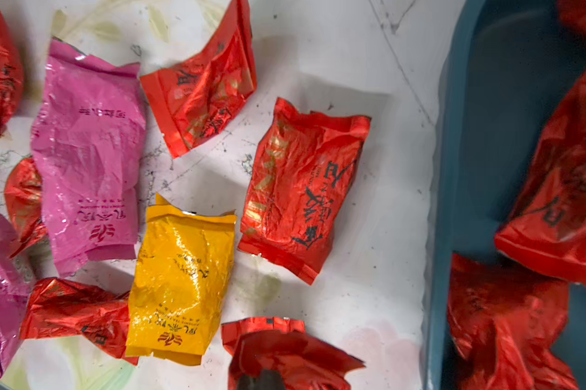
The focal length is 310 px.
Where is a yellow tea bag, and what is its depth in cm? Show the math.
Location: (184, 262)
Endpoints: (165, 358), (194, 214)
Apparent size = sqrt((194 - 165)^2 + (358 - 214)^2) = 147 px
Real size ≈ 10.0 cm
Depth = focal length * real size / apparent size = 310 * 10.0 / 147 = 21.1 cm
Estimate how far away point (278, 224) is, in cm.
18.5
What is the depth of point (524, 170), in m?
0.171
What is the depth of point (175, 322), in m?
0.205
